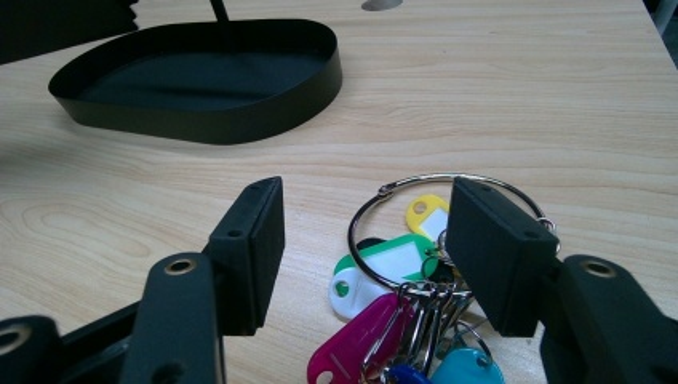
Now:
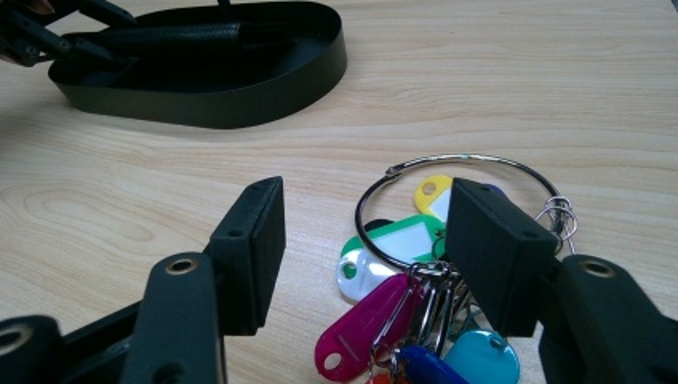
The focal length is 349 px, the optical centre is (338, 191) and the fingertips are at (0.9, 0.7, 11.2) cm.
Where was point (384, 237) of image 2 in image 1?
[375, 256]
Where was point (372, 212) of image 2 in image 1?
[365, 230]
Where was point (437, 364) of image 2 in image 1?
[424, 382]
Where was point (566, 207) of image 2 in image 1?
[550, 228]
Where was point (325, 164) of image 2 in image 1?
[320, 181]
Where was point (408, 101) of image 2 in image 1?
[401, 119]
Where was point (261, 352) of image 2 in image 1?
[255, 369]
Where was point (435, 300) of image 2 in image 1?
[424, 319]
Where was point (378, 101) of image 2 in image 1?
[372, 119]
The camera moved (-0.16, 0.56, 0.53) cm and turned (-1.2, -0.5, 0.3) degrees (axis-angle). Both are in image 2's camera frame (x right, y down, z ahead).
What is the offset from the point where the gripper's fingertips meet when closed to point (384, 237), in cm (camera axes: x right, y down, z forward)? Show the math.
Match in image 1: (375, 256)
Lens distortion: small
Without the rotation = (375, 256) rotated by (1.2, 0.5, -0.3) degrees = (378, 248)
Parallax in y = 248 − 237 = 11 px
Pixels from centre = 248 − 191 = 57 px
Depth = (focal length × move down − pixels from centre × move ahead) / parallax = (349 × 0.56 − 57 × 0.53) / 11 = (195.44 − 30.21) / 11 = 165.23 / 11 = 15.0 cm
Right of the camera = (x − centre x) × depth / focal length = (384 − 338) × 15.0 / 349 = 2.0 cm
Down from the camera = (y − centre y) × depth / focal length = (237 − 191) × 15.0 / 349 = 2.0 cm
From the fingertips = (right, down, depth) − fingertips = (2.0, 2.0, 15.0) − (0.9, 0.7, 11.2) = (1.1, 1.3, 3.8) cm
Is that point where the fingertips would close? no
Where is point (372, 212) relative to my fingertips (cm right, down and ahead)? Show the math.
Match in image 1: (365, 230)
Lens distortion: small
Without the rotation = (365, 230) rotated by (1.2, 0.5, -0.3) degrees = (368, 222)
Parallax in y = 222 − 212 = 10 px
Pixels from centre = 222 − 191 = 31 px
Depth = (focal length × move down − pixels from centre × move ahead) / parallax = (349 × 0.56 − 31 × 0.53) / 10 = (195.44 − 16.43) / 10 = 179.01 / 10 = 17.9 cm
Right of the camera = (x − centre x) × depth / focal length = (372 − 338) × 17.9 / 349 = 1.7 cm
Down from the camera = (y − centre y) × depth / focal length = (212 − 191) × 17.9 / 349 = 1.1 cm
From the fingertips = (right, down, depth) − fingertips = (1.7, 1.1, 17.9) − (0.9, 0.7, 11.2) = (0.8, 0.4, 6.7) cm
Is that point where the fingertips would close? no
